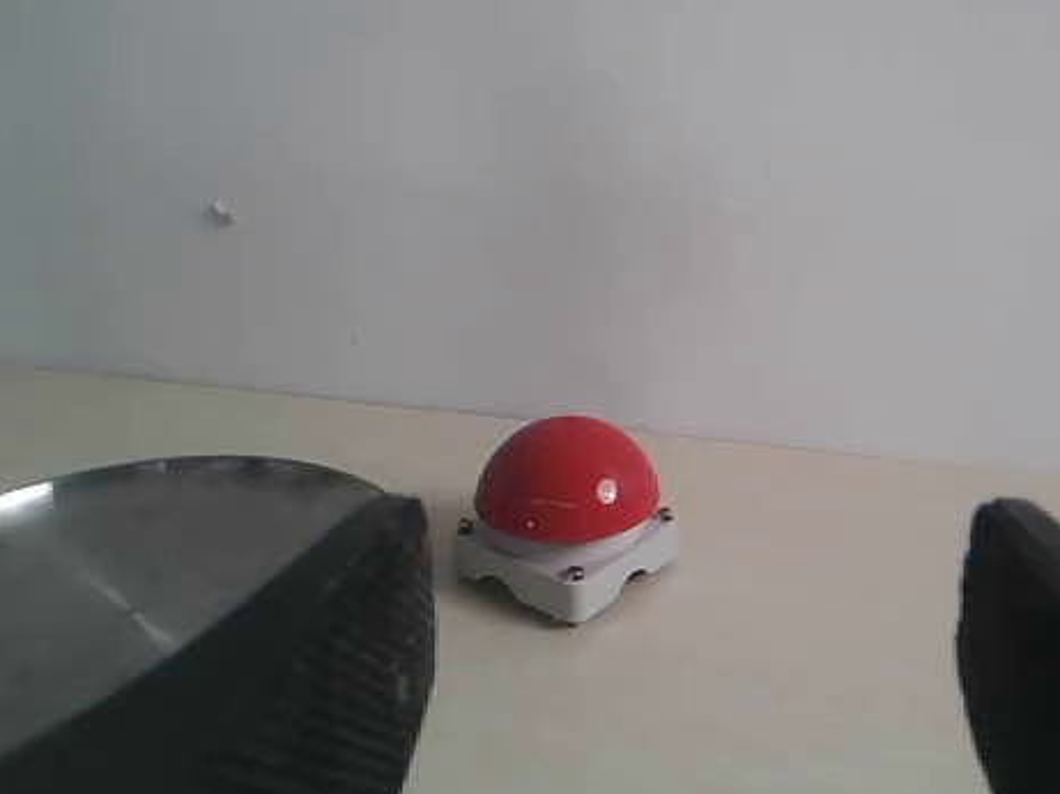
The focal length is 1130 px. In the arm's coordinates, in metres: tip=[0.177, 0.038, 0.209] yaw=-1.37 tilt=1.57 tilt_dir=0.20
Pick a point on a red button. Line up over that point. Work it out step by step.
Red button: pixel (566, 477)
Where the gripper would land: below the image
Error right in the image ≈ -0.055 m
Error up in the image ≈ 0.357 m
Image right, in the arm's axes = (cos(yaw), sin(yaw)) = (cos(-1.37), sin(-1.37)) = (0.199, -0.980)
Image up, in the arm's axes = (-sin(yaw), cos(yaw)) = (0.980, 0.199)
Move = error right * image right + error up * image up = -0.055 * (0.199, -0.980) + 0.357 * (0.980, 0.199) = (0.339, 0.125) m
Goal = tip + move = (0.177, 0.038) + (0.339, 0.125) = (0.516, 0.163) m
Distance to move = sqrt(0.339^2 + 0.125^2) = 0.361 m
Lined up before moving (within 0.02 m)? 0.361 >= 0.02, so no
